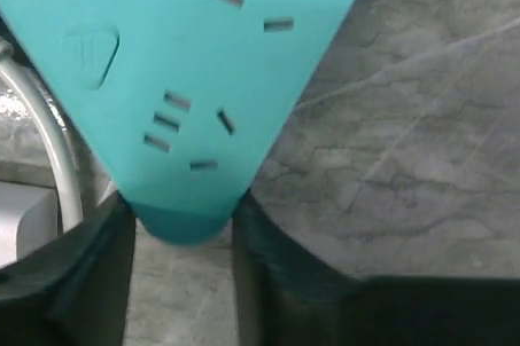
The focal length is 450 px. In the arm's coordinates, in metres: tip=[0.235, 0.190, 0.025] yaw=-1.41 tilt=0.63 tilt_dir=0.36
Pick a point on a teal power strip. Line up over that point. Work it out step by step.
Teal power strip: at (176, 1)
Spot straight below the gripper: (183, 197)
Gap right in the picture ≈ 0.006 m
Gap up in the picture ≈ 0.060 m
Picture right, in the arm's axes = (cos(yaw), sin(yaw)) = (cos(-1.41), sin(-1.41)) = (0.160, -0.987)
Picture up, in the arm's axes = (-sin(yaw), cos(yaw)) = (0.987, 0.160)
Move = gap right × picture right + gap up × picture up = 0.006 × (0.160, -0.987) + 0.060 × (0.987, 0.160) = (0.060, 0.004) m
New position = tip + move = (0.235, 0.190) + (0.060, 0.004) = (0.295, 0.194) m
Length of the move = √(0.060² + 0.004²) = 0.060 m
Already lined up (within 0.02 m)? 0.060 ≥ 0.02, so no
